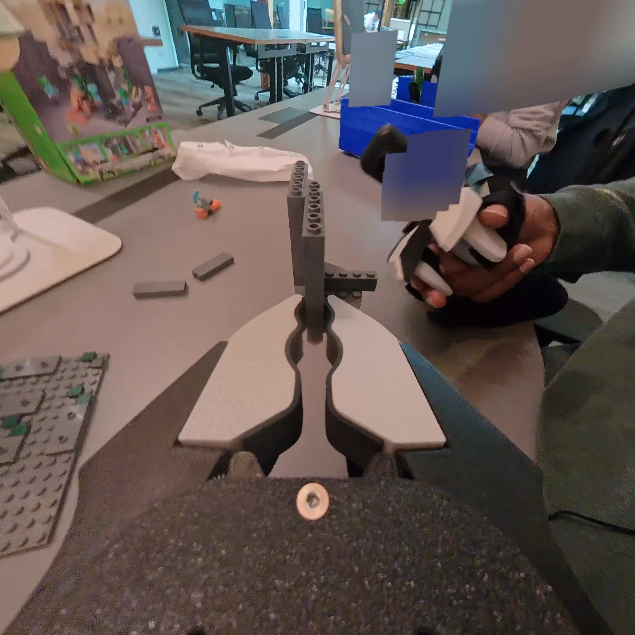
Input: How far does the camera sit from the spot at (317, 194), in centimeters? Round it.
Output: It's about 12 cm away.
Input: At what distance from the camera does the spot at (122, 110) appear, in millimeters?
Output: I'd estimate 428 mm.
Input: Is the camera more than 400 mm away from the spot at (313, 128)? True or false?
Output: true
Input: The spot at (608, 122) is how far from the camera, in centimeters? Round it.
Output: 75 cm from the camera.
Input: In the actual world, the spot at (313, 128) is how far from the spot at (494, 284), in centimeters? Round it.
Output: Just about 82 cm.
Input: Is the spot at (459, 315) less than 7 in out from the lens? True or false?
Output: false
